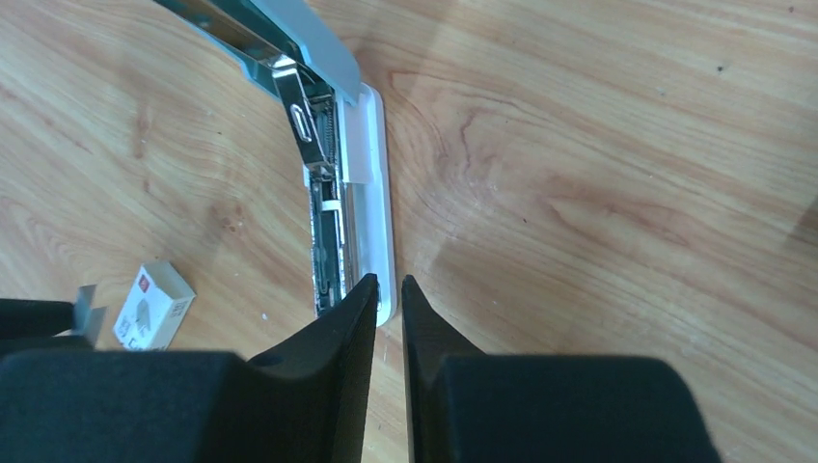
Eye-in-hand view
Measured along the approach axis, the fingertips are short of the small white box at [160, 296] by 4 centimetres.
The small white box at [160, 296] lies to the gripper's left.
